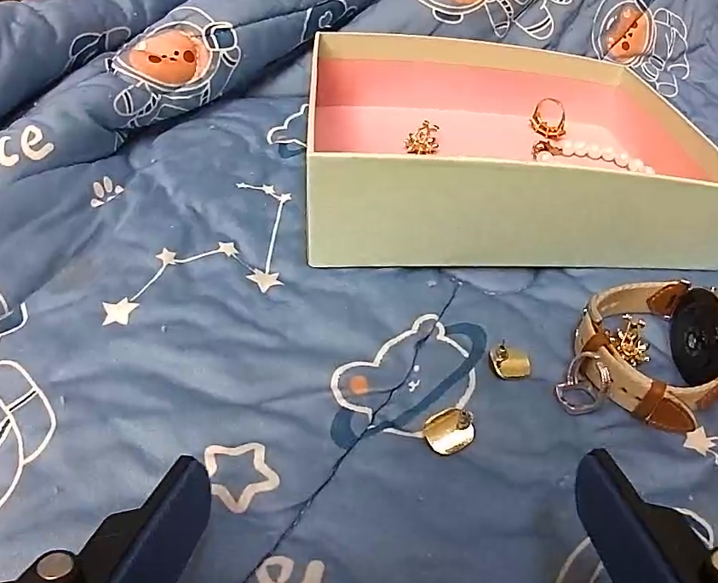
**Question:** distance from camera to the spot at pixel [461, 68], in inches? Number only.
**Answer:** 11.4

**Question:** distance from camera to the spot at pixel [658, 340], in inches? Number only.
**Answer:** 7.1

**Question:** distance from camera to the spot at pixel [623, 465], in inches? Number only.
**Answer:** 5.4

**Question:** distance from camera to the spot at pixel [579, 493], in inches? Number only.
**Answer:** 4.2

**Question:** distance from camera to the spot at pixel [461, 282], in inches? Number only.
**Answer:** 7.9

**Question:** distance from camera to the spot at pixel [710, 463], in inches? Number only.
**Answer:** 5.4

